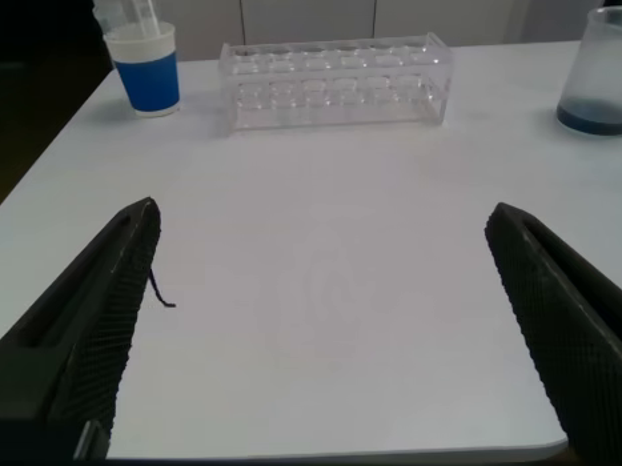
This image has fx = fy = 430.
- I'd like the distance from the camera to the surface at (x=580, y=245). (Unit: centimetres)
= 33
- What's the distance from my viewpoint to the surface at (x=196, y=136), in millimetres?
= 467
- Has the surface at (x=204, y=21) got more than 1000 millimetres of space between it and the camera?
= yes
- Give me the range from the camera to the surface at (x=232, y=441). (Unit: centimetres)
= 22
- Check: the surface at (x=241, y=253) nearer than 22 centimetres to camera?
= no
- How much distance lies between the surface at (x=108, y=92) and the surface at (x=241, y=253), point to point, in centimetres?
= 38
